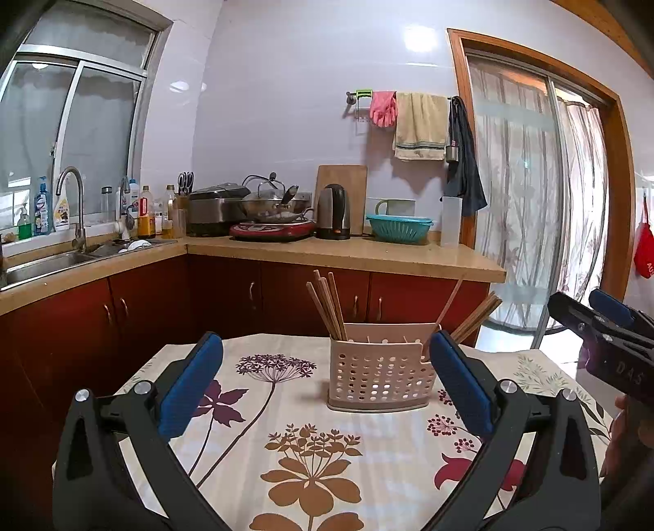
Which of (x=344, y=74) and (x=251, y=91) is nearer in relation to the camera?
(x=344, y=74)

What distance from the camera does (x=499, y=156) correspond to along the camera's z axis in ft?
3.738

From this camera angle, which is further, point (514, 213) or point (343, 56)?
point (514, 213)

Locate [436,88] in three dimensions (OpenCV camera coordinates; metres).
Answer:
(0.576, -0.916, 0.991)

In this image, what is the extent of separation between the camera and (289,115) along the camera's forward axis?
1243 mm

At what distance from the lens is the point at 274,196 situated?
93.5 cm

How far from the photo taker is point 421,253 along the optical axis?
0.818m

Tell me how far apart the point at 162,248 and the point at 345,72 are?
4.174ft

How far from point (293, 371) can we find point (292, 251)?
39.5 centimetres

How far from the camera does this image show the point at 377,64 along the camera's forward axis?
3.423 ft

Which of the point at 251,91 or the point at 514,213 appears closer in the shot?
the point at 514,213

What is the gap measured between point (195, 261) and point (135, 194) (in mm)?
640

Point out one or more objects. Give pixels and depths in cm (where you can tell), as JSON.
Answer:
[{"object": "kettle", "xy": [332, 213], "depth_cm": 100.5}, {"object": "sink", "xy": [49, 261]}, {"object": "beige perforated utensil holder", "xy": [378, 369], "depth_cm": 35.2}, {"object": "sliding glass door", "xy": [531, 183]}, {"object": "kitchen counter", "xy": [347, 251]}, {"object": "flowered tablecloth", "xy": [286, 429], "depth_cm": 33.1}]

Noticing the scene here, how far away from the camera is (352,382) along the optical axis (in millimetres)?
364

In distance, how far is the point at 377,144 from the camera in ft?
3.799

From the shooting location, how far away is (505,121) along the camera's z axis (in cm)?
107.6

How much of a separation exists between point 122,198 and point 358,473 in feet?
4.767

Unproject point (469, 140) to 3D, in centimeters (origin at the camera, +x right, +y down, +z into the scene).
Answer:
(66.4, -57.5, 93.5)
